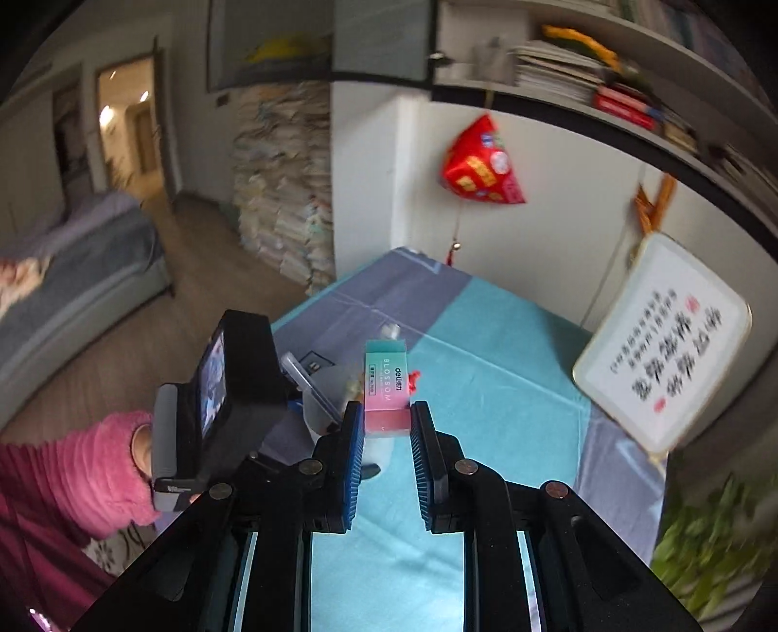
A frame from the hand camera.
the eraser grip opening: 1.9 centimetres.
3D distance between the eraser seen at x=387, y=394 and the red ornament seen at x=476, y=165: 50.4 centimetres.
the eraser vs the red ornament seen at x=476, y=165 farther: The red ornament.
